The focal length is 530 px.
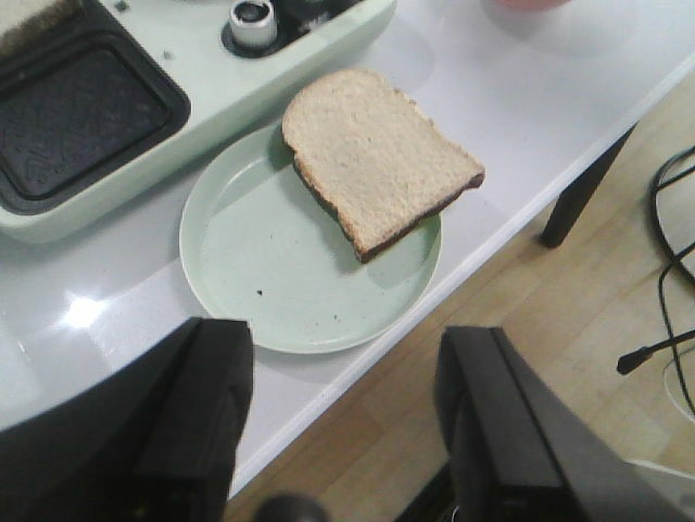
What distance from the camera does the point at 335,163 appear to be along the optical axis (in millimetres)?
386

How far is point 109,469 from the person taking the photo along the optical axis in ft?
0.226

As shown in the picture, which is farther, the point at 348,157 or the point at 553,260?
the point at 553,260

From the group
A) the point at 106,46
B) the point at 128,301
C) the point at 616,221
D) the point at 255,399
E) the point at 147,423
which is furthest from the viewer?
the point at 616,221

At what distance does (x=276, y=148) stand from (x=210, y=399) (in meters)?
0.352

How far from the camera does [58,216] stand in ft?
1.112

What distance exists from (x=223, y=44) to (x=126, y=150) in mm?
111

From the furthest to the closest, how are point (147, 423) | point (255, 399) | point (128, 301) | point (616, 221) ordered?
point (616, 221) > point (128, 301) > point (255, 399) > point (147, 423)

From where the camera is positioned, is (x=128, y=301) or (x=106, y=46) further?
(x=106, y=46)

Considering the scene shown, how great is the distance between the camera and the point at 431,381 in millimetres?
1131

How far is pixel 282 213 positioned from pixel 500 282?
956 mm

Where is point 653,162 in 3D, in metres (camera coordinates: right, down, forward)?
(0.806, -0.196, 1.422)

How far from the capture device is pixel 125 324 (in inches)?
14.27

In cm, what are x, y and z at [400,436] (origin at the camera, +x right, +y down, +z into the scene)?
(10.5, 40.7, 109.1)

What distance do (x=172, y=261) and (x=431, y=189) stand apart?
19.3 cm

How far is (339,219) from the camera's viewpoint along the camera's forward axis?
1.212 feet

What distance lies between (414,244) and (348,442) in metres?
0.809

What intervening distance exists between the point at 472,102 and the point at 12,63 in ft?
1.184

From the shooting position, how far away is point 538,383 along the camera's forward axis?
9.2 centimetres

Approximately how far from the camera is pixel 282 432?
333 mm

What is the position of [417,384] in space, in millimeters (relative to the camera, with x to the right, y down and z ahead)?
(148, 316, 1142)

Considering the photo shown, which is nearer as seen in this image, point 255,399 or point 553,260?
point 255,399

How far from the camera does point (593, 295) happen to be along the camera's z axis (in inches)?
48.98
